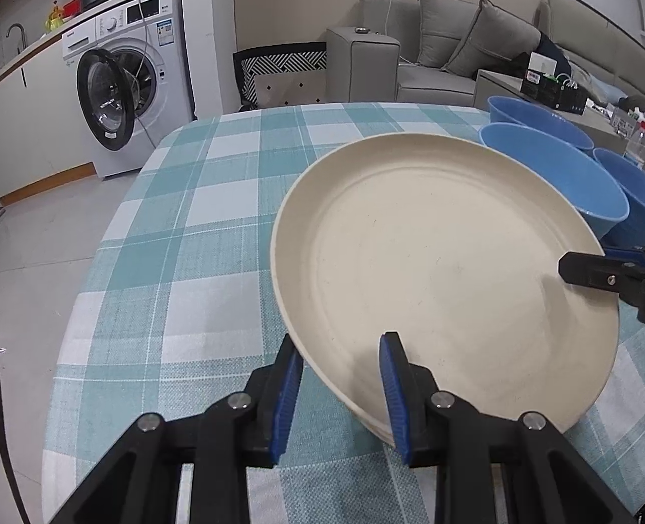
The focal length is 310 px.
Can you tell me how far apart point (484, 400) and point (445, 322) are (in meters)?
0.04

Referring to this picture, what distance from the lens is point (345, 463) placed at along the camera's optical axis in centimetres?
14.6

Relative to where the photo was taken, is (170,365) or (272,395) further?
(170,365)

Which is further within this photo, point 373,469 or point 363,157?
point 363,157

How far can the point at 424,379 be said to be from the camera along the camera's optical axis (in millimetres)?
86

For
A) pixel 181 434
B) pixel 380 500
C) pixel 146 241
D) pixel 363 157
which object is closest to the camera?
pixel 181 434

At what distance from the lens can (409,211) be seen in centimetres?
18.1

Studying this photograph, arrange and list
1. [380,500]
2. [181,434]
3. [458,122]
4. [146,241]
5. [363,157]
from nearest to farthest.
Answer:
1. [181,434]
2. [380,500]
3. [363,157]
4. [146,241]
5. [458,122]

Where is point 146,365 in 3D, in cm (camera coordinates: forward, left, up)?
(18.7, 12.8, -7.3)

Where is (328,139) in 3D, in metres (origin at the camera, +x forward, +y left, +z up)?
(0.419, -0.006, 0.176)

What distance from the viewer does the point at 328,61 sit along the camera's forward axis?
1441mm

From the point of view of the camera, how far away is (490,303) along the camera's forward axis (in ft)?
0.48

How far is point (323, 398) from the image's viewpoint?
0.17m

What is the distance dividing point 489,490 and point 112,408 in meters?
0.22

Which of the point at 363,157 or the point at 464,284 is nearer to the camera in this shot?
the point at 464,284

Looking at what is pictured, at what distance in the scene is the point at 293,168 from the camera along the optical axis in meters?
0.36

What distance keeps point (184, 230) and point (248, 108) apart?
5.279 feet

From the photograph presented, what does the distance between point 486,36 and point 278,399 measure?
5.129ft

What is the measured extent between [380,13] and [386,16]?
40mm

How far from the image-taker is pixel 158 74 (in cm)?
99.6

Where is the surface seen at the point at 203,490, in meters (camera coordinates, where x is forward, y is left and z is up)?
(0.046, 0.025, -0.045)

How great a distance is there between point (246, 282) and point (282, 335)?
57 millimetres

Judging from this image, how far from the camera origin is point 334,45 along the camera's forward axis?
1.15 metres
